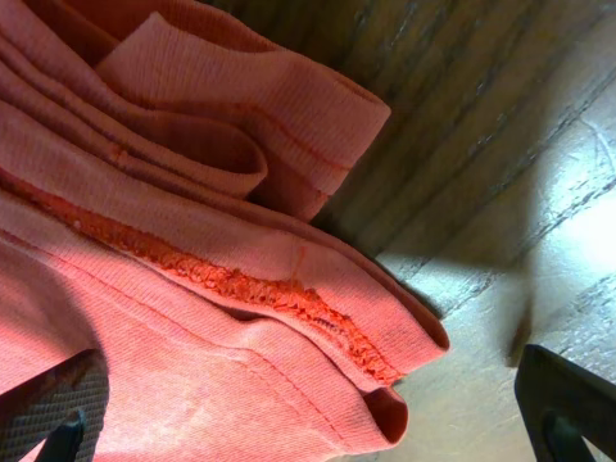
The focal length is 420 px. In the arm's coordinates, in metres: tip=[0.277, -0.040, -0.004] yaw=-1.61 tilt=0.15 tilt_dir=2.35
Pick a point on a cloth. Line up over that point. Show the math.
Cloth: at (134, 143)
Where the gripper would land: (308, 377)
Error right in the image ≈ -0.022 m
Error up in the image ≈ 0.059 m
Image right, in the arm's axes = (cos(yaw), sin(yaw)) = (cos(-1.61), sin(-1.61)) = (-0.039, -0.999)
Image up, in the arm's axes = (-sin(yaw), cos(yaw)) = (0.999, -0.039)
Move = error right · image right + error up · image up = -0.022 · (-0.039, -0.999) + 0.059 · (0.999, -0.039) = (0.060, 0.020) m
Goal = tip + move = (0.277, -0.040) + (0.060, 0.020) = (0.337, -0.020) m
Distance to move = √(0.060² + 0.020²) = 0.063 m
Already lined up (within 0.02 m)? 0.063 ≥ 0.02, so no
